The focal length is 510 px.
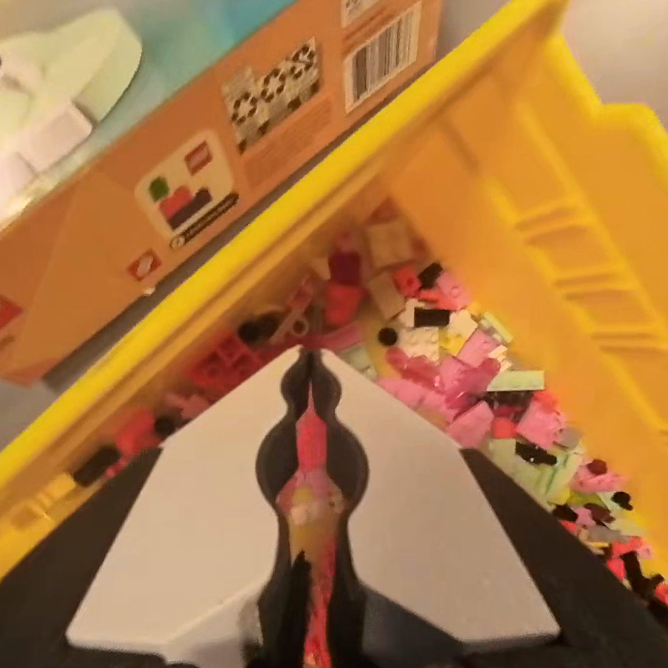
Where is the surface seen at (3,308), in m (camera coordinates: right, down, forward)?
(-0.091, -0.005, 0.139)

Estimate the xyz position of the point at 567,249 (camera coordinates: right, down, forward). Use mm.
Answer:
(70, -23, 163)

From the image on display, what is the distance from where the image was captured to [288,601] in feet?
0.626

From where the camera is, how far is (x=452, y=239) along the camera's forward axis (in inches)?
7.98

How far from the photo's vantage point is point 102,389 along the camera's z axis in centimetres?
9.5

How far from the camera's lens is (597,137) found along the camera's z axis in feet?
0.432

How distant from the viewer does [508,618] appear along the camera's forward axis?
0.206 feet

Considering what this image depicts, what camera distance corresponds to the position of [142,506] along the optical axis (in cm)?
7.9

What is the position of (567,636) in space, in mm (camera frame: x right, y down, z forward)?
(30, 39, 61)

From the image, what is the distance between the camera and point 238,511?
7.9cm

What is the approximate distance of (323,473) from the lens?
7.81 inches

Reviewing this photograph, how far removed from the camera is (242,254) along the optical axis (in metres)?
0.102
